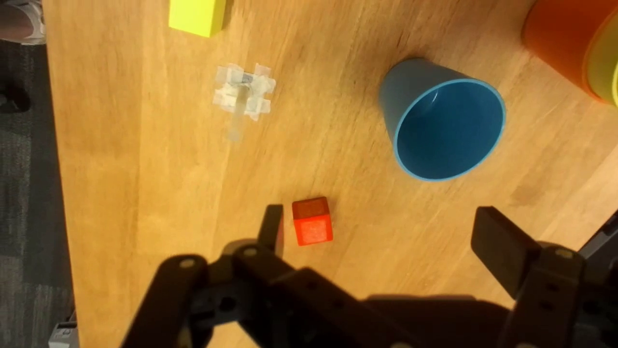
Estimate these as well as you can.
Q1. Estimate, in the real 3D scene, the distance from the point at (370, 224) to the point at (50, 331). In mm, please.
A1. About 1835 mm apart.

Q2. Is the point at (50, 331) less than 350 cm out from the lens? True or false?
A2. True.

